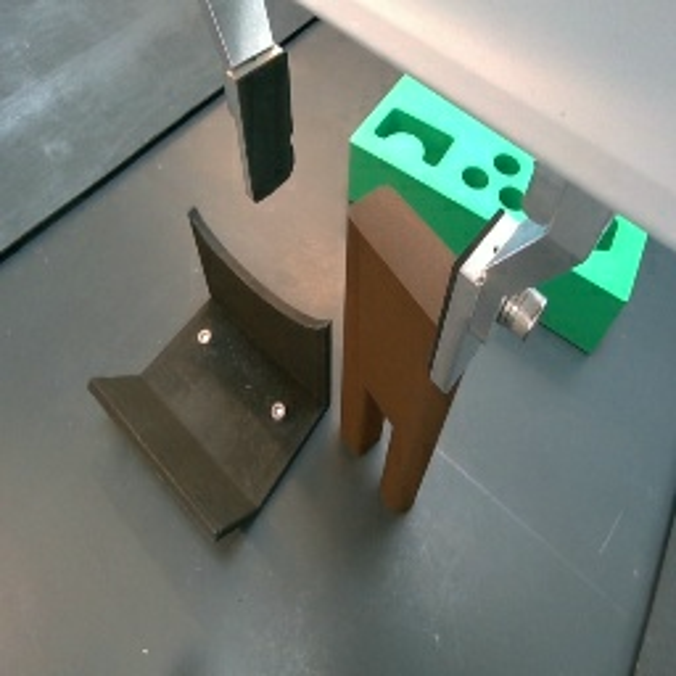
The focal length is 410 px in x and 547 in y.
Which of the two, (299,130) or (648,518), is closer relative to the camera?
(648,518)

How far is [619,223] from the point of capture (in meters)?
0.308

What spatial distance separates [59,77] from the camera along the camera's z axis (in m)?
0.379

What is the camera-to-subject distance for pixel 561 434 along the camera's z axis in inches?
11.35

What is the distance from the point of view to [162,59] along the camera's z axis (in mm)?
430

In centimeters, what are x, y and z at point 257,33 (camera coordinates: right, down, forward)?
(-2.3, -7.4, 13.2)

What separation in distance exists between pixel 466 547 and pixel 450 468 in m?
0.039

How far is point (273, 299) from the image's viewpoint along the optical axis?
0.265m

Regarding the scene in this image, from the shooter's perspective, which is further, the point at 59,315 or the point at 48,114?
the point at 48,114

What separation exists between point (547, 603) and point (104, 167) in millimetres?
454

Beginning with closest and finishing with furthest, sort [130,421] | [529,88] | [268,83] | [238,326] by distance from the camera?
1. [529,88]
2. [268,83]
3. [130,421]
4. [238,326]

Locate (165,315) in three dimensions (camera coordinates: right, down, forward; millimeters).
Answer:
(-133, -14, 332)

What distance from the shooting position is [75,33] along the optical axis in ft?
1.269

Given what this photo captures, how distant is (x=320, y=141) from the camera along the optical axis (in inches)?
17.01

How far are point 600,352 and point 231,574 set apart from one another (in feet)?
0.973

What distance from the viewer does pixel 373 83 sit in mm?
479

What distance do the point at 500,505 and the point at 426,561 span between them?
0.189 feet

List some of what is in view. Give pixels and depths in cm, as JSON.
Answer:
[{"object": "fixture", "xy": [228, 397], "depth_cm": 29.2}]
